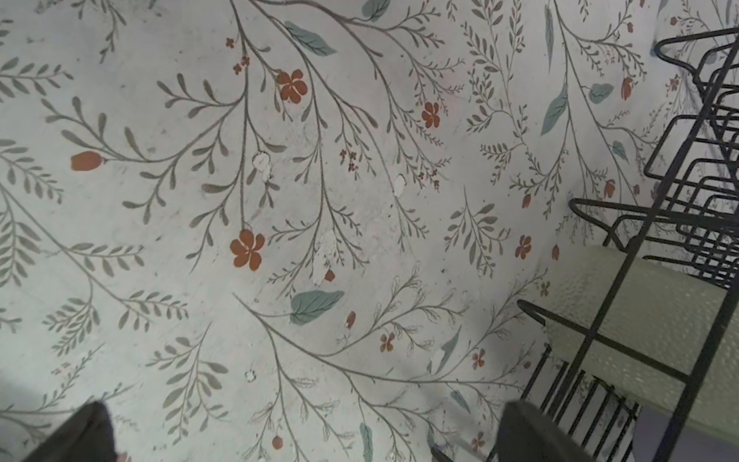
### i need the depth for the surface at 141,16
[metres] Digits only.
0.158

### i need the depth for the surface at 193,404
[metres] Digits only.
0.213

### What's the camera depth reading for the surface at 422,101 in metres? Digits only.
0.252

### how far apart the surface at 270,0 and the surface at 422,101
[metres] Digits only.
0.102

### Estimate the camera's range to the surface at 451,135. [metres] Digits only.
0.271

### Need depth of the surface at 236,213 from the camera. [metres] Digits only.
0.202

### please estimate depth for the surface at 205,387
[metres] Digits only.
0.214

### Judging from the image, how far is the surface at 236,213 from the surface at 205,387 in metres? Digits only.
0.080

